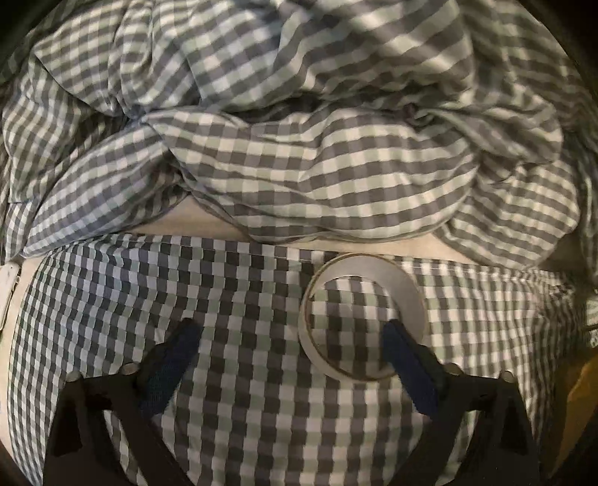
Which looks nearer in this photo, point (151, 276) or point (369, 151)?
point (369, 151)

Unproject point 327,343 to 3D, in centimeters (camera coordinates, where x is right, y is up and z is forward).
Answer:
(2.5, -6.2, 15.3)

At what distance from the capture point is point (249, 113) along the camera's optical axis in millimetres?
161

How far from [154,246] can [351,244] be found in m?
0.171

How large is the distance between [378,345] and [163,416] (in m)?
0.167

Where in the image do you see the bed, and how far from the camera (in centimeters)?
(112, 299), 15.8 centimeters

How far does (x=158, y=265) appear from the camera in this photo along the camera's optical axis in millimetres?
174

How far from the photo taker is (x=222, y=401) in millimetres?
129

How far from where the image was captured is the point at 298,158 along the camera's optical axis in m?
0.165

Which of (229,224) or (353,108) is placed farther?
(229,224)

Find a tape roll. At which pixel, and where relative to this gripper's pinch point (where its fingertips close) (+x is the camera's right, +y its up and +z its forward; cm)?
[360,315], offset (5.2, -1.0, 3.3)

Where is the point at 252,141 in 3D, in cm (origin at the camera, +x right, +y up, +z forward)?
(-2.9, 8.5, 15.5)

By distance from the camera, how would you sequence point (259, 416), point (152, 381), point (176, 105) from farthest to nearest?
point (176, 105)
point (259, 416)
point (152, 381)

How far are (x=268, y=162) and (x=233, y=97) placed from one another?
0.060 meters

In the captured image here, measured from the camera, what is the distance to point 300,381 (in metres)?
0.140

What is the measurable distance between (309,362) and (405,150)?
170mm

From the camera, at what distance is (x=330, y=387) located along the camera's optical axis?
138 millimetres

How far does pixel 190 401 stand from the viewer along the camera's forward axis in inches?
4.96

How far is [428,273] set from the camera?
7.12 inches
